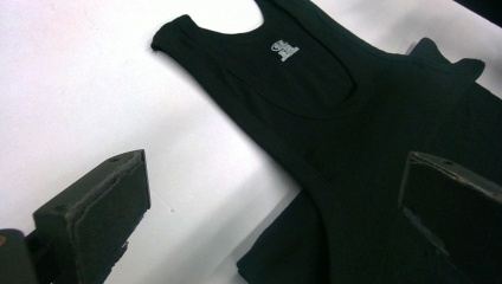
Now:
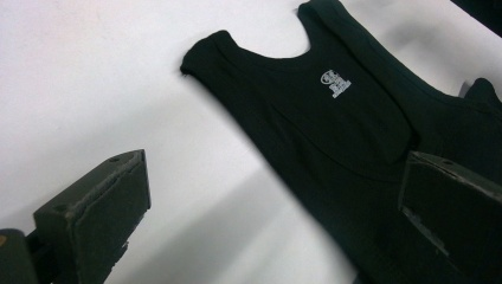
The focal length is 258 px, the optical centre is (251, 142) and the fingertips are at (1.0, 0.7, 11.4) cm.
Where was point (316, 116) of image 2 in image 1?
[265, 75]
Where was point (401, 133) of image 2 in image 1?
[343, 84]
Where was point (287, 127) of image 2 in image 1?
[238, 84]
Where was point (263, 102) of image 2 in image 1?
[219, 67]
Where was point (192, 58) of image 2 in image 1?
[160, 38]
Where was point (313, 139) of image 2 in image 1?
[261, 92]
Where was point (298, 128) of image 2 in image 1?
[249, 84]
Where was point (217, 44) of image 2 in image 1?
[180, 26]
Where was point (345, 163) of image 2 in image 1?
[287, 108]
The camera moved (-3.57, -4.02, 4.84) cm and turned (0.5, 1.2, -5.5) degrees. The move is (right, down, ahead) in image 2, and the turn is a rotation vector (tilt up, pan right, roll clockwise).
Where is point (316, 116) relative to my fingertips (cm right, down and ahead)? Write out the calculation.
Same point in image 1: (265, 75)
Lens distortion: small
Corrected for the turn = (265, 75) rotated by (-0.5, -1.2, 5.5) degrees = (266, 79)
Parallax in x = 266 - 316 = -50 px
Pixels from centre = 266 - 251 = 15 px
Depth = (focal length · move right - pixels from centre · move ahead) / parallax = (258 · (-3.57) - 15 · 4.84) / (-50) = (-921.06 - 72.6) / (-50) = -993.66 / (-50) = 19.9 cm
Right of the camera = (x - centre x) · depth / focal length = (316 - 251) · 19.9 / 258 = 5.0 cm
Down from the camera = (y - centre y) · depth / focal length = (116 - 142) · 19.9 / 258 = -2.0 cm
From the fingertips = (right, down, depth) - fingertips = (5.0, -2.0, 19.9) - (1.0, 0.7, 11.4) = (4.0, -2.7, 8.5) cm
Would closing now pinch that exact spot? no
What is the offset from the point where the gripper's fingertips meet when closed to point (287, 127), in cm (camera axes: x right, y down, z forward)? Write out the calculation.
Same point in image 1: (238, 84)
Lens distortion: small
Corrected for the turn = (238, 84) rotated by (-0.5, -1.2, 5.5) degrees = (238, 85)
Parallax in x = 238 - 287 = -49 px
Pixels from centre = 238 - 251 = -13 px
Depth = (focal length · move right - pixels from centre · move ahead) / parallax = (258 · (-3.57) - (-13) · 4.84) / (-49) = (-921.06 - (-62.92)) / (-49) = -858.14 / (-49) = 17.5 cm
Right of the camera = (x - centre x) · depth / focal length = (287 - 251) · 17.5 / 258 = 2.4 cm
Down from the camera = (y - centre y) · depth / focal length = (127 - 142) · 17.5 / 258 = -1.0 cm
From the fingertips = (right, down, depth) - fingertips = (2.4, -1.0, 17.5) - (1.0, 0.7, 11.4) = (1.4, -1.7, 6.1) cm
Would closing now pinch that exact spot? no
